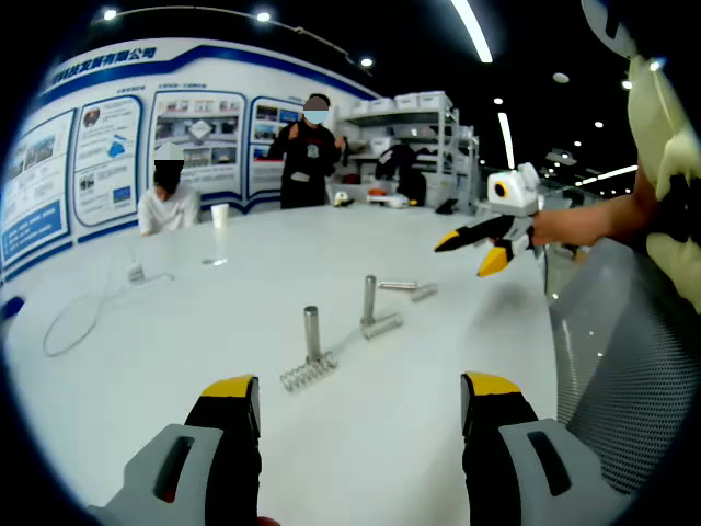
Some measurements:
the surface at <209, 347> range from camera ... 7.8in
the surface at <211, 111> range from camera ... 56.7in
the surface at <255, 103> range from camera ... 68.5in
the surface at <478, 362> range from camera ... 7.9in
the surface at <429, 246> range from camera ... 24.3in
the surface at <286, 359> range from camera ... 7.9in
